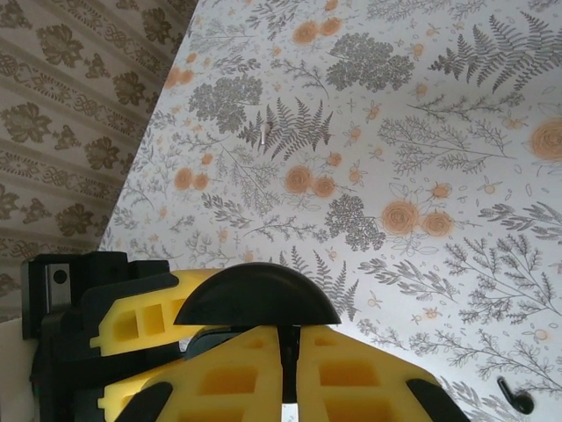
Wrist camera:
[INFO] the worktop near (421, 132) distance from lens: 41.4 centimeters
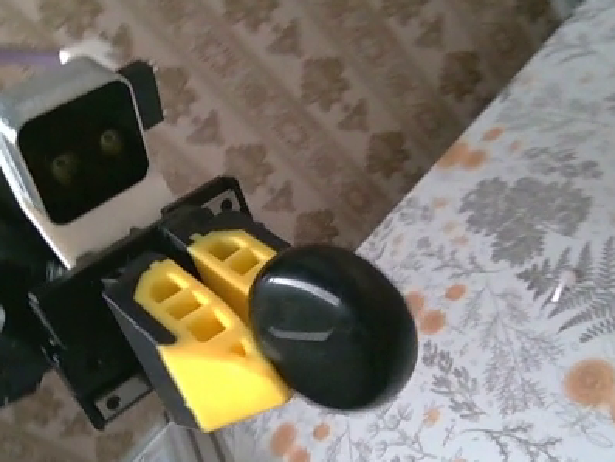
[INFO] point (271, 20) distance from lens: 72.2 centimeters
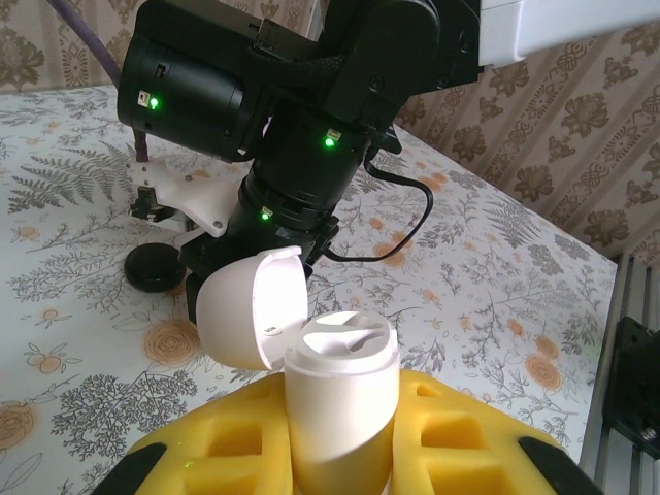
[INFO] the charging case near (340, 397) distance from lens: 6.4 centimeters
